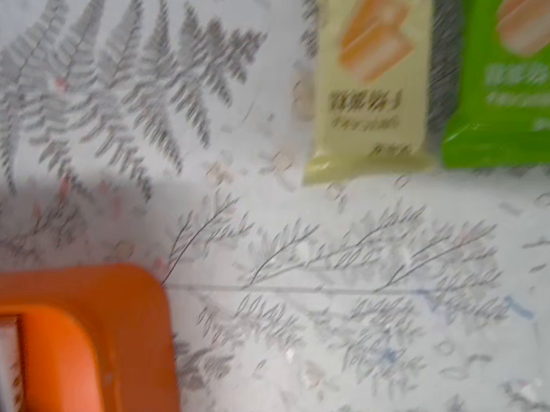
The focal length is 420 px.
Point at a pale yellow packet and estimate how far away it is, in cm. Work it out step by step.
Location: (374, 8)
Opposite edges: (315, 75), (428, 80)
Span in the image = √((428 − 315)² + (80 − 75)²) = 113 px
Actual span ≈ 4.4 cm
Distance = focal length × actual span ÷ span in the image = 420 × 4.4 ÷ 113 = 16.4 cm
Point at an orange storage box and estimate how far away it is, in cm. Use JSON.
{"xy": [97, 345], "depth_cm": 14.9}
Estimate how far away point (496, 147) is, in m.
0.162
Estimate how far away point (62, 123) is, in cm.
20.4
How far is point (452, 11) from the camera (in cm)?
17.4
